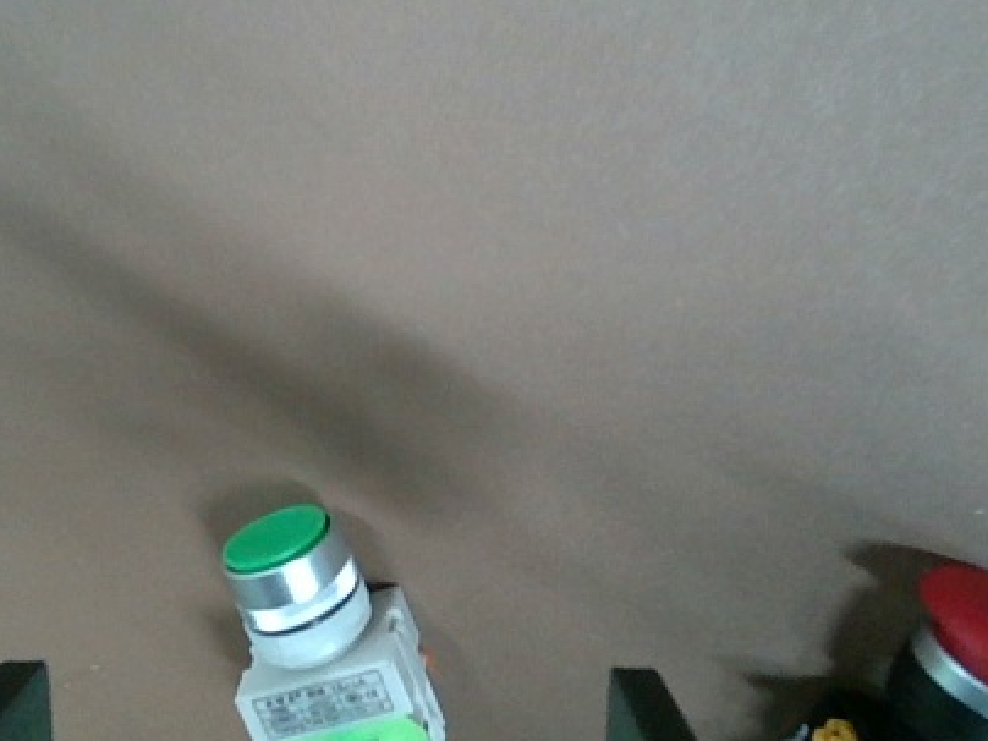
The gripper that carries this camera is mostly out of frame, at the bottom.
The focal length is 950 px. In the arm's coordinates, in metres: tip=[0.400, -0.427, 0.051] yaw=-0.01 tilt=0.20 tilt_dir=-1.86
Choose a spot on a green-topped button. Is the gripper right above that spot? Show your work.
Green-topped button: at (277, 539)
Where the gripper would land: (351, 619)
Error right in the picture ≈ -0.016 m
Error up in the picture ≈ 0.016 m
Picture right, in the arm's axes = (cos(yaw), sin(yaw)) = (cos(-0.01), sin(-0.01)) = (1.000, -0.010)
Picture up, in the arm's axes = (-sin(yaw), cos(yaw)) = (0.010, 1.000)
Move = error right × picture right + error up × picture up = -0.016 × (1.000, -0.010) + 0.016 × (0.010, 1.000) = (-0.016, 0.016) m
Target = tip + move = (0.400, -0.427) + (-0.016, 0.016) = (0.384, -0.411) m
Distance to move = √((-0.016)² + 0.016²) = 0.023 m
Lined up (within 0.02 m)? 0.023 ≥ 0.02, so no
